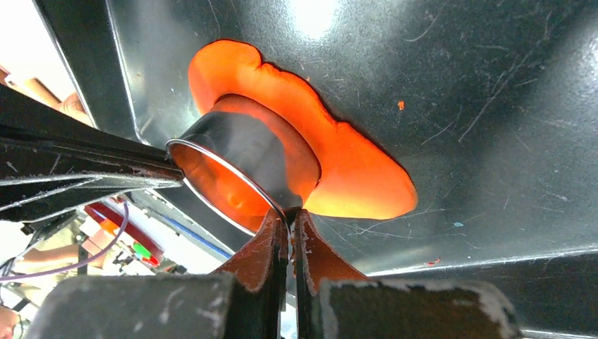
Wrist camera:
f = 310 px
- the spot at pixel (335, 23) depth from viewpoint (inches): 3.5
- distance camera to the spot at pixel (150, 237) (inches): 32.8
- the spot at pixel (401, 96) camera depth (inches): 3.8
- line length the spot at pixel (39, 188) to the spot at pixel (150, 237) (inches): 30.7
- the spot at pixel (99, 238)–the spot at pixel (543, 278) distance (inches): 49.1
